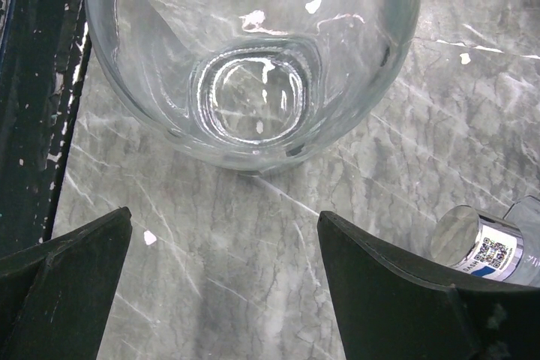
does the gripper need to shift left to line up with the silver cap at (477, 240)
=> no
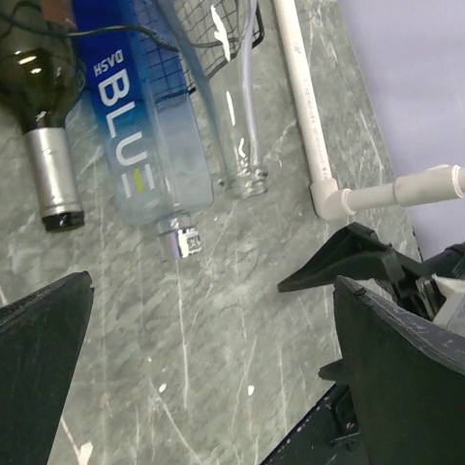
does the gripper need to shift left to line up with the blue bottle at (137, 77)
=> yes
